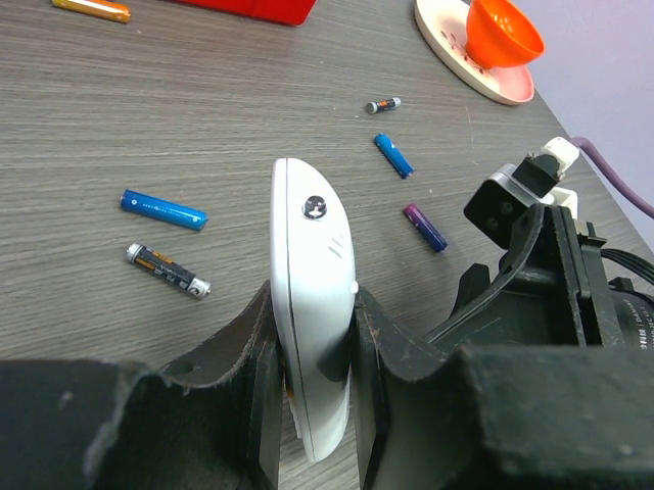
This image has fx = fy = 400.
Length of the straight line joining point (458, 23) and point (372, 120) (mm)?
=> 313 millimetres
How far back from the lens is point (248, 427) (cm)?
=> 7.0 centimetres
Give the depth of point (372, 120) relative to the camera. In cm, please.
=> 35.2 centimetres
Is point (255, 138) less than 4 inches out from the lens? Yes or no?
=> no
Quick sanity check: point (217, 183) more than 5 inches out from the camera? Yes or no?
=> yes
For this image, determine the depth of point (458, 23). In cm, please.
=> 55.0 centimetres
